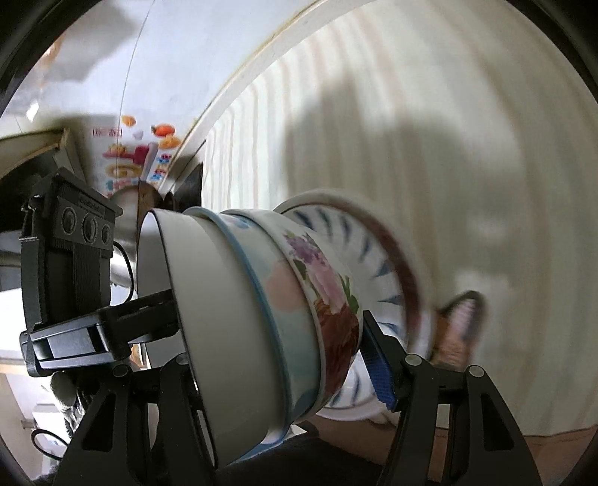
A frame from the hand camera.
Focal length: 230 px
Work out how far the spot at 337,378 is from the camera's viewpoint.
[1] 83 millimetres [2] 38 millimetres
1
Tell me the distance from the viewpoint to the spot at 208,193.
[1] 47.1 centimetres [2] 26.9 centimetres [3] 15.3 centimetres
1
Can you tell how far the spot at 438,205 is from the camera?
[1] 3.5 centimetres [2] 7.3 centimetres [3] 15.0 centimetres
3
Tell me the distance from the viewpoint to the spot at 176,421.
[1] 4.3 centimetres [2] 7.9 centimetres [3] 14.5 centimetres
1
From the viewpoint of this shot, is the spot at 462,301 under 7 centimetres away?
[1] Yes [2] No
2
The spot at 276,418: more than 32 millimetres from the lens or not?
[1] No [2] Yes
2
